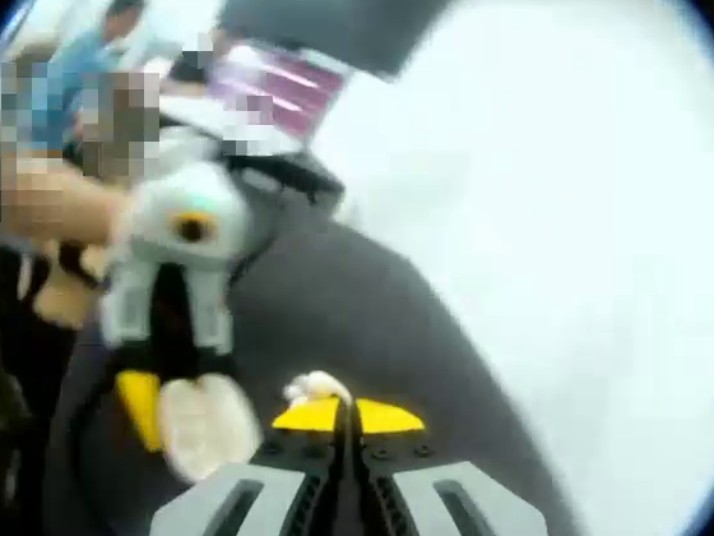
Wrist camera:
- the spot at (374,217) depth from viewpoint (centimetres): 109.8
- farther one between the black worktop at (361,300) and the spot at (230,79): spot at (230,79)
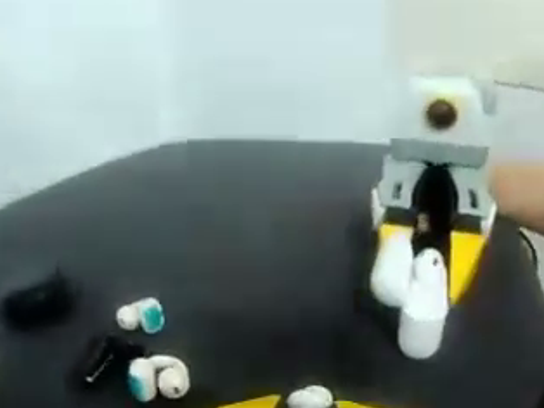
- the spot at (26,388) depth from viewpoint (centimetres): 14.2
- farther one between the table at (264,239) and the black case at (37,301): table
